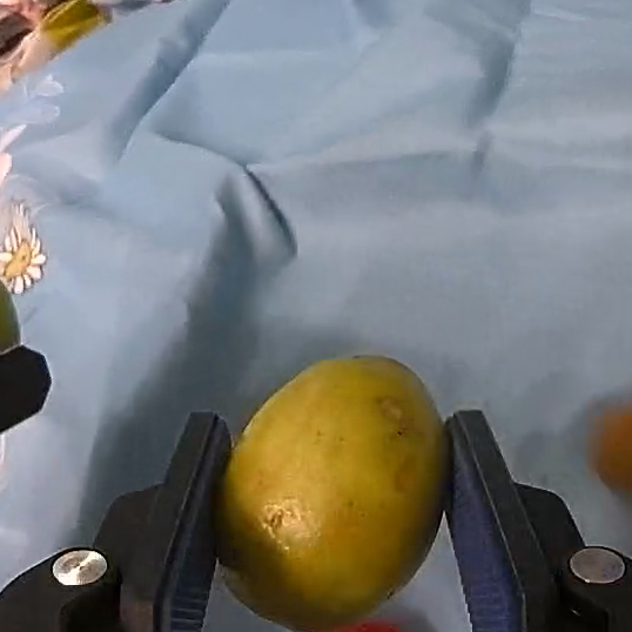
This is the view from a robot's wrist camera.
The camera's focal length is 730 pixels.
How far into the scene is the yellow-green fruit seen at (x=330, y=502), counting from the camera? Write numbers in words. Nine centimetres
How wide is the yellow-green fruit seen at (x=330, y=502) where the fingers would close on it? Write numbers in words. Three centimetres
